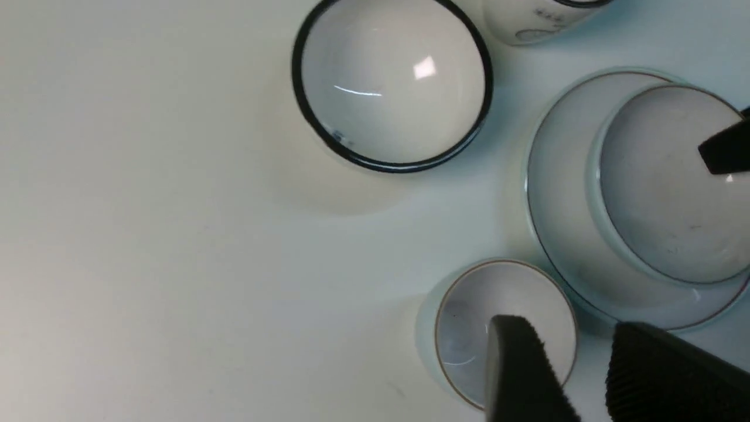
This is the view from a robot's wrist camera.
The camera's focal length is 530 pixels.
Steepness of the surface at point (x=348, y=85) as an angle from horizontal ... 32 degrees
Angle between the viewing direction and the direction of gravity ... 17 degrees
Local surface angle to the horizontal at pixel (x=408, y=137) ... 20 degrees
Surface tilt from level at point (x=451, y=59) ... 53 degrees
